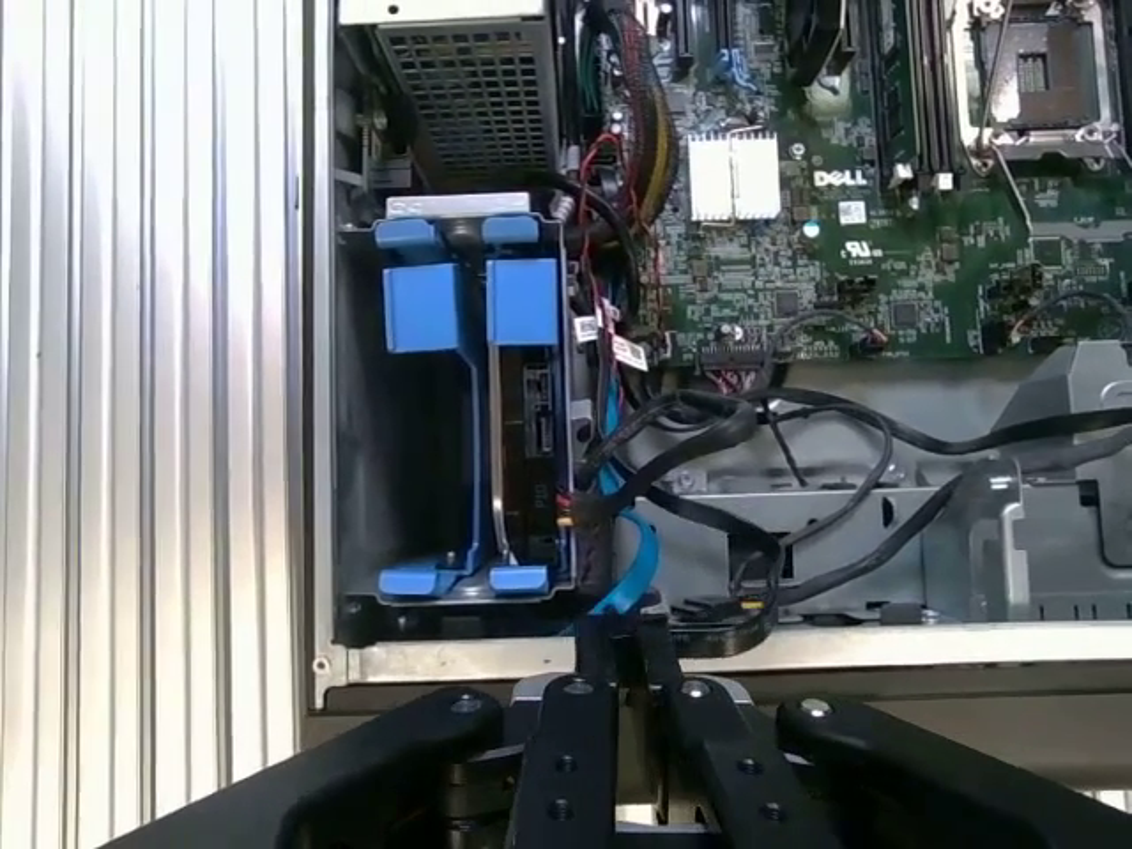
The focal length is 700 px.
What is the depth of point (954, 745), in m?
0.09
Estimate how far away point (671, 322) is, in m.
0.35
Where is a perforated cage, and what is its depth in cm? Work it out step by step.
Position in the image: (478, 78)
Endpoints: (417, 106), (556, 99)
Span in pixels = √((556 - 417)² + (106 - 99)²) = 139 px
Physical span ≈ 5.2 cm
Depth = focal length · physical span / span in pixels = 700 · 5.2 / 139 = 26.2 cm
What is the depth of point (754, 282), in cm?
35.1
